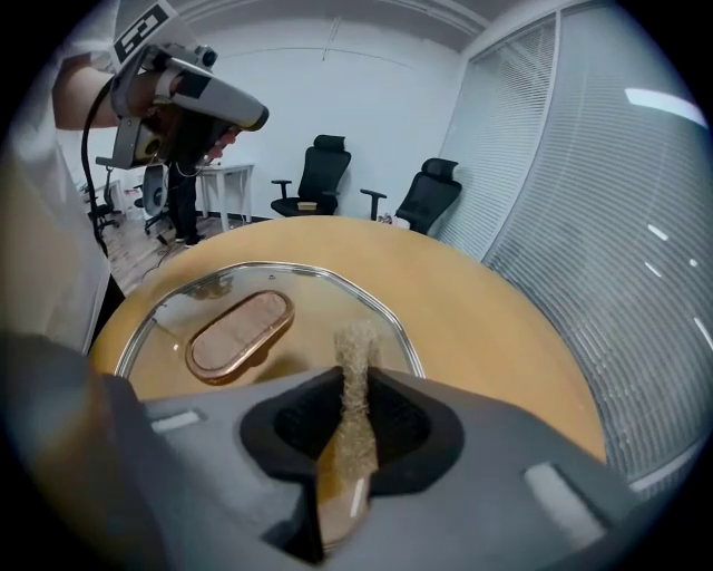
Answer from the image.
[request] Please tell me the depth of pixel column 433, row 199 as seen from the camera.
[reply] 1.173 meters
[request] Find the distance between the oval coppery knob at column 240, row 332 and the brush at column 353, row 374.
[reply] 0.072 meters
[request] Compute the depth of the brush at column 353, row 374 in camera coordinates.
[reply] 0.095 meters
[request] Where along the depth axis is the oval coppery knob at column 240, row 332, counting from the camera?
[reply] 0.084 meters
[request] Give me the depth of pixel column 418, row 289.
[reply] 0.296 meters
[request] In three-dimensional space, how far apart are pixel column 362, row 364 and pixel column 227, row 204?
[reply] 2.711 meters
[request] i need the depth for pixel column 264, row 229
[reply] 0.332 meters
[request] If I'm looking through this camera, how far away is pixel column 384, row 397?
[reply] 0.078 meters
